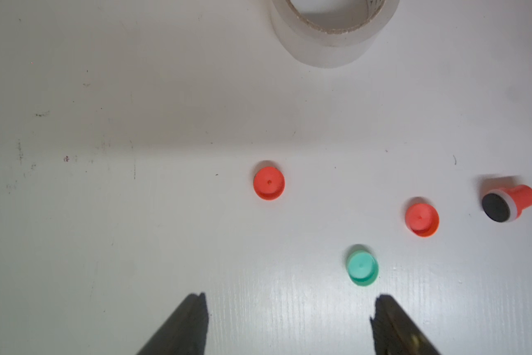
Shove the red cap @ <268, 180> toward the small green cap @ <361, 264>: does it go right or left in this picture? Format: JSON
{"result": "right"}
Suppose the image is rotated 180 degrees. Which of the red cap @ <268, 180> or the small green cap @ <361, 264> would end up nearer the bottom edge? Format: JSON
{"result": "the red cap"}
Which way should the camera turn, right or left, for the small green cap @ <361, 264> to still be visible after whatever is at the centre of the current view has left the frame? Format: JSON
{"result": "right"}
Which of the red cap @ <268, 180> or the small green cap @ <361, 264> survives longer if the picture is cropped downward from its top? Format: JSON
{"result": "the small green cap"}
